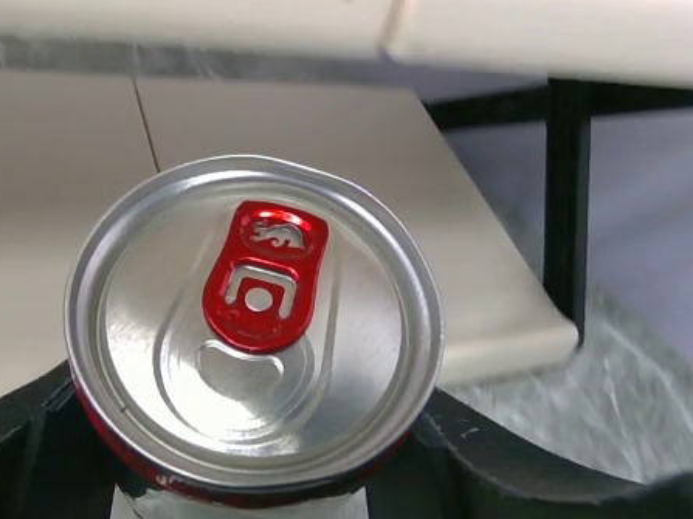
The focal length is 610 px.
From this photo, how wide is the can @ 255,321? 5.2 centimetres
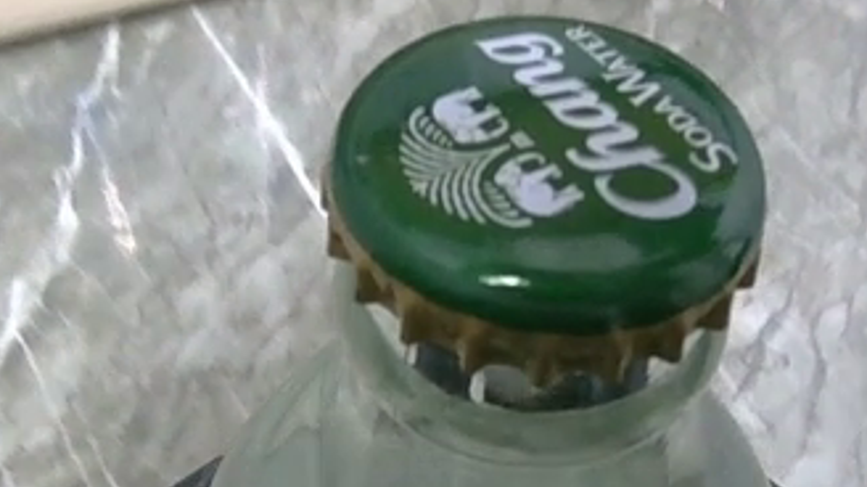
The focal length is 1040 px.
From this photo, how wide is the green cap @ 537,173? 3.2 centimetres
